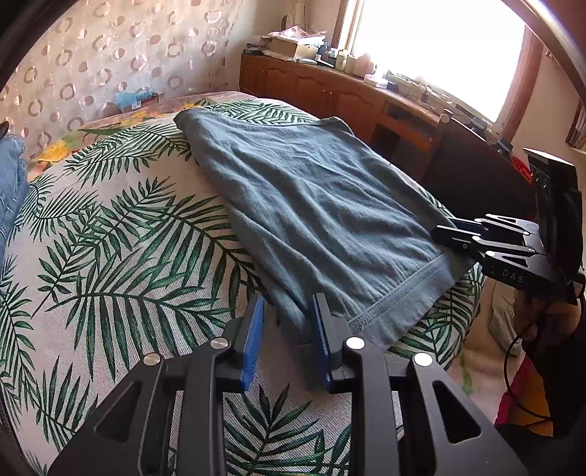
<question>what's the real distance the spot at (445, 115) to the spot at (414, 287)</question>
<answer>62.2 centimetres</answer>
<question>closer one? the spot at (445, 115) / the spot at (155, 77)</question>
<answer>the spot at (445, 115)</answer>
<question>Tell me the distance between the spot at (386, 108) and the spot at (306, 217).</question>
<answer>117.3 centimetres</answer>
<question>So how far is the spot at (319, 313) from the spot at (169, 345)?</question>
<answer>8.3 centimetres</answer>
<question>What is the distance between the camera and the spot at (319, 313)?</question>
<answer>9.9 centimetres</answer>
